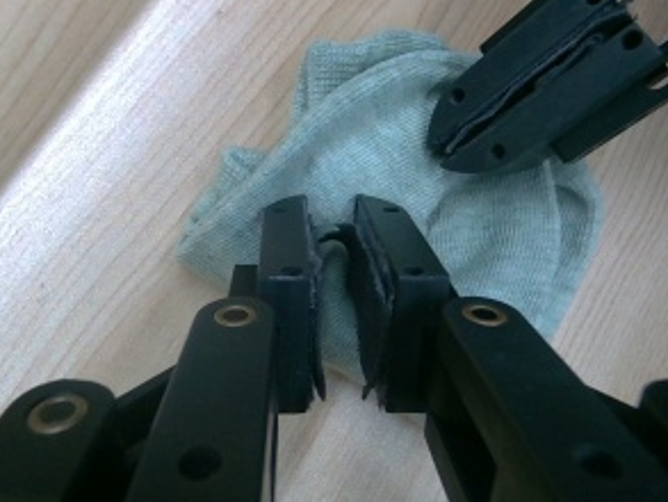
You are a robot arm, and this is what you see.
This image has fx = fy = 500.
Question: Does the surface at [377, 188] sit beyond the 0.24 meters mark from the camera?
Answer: No

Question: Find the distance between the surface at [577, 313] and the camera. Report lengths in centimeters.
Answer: The depth is 13.6 centimeters.

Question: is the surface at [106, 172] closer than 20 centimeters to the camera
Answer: Yes

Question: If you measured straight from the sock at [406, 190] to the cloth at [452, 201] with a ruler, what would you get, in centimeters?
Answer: roughly 1.1 centimeters

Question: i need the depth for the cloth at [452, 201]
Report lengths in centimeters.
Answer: Approximately 10.3 centimeters.

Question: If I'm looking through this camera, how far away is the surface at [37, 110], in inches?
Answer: 4.4 inches from the camera.

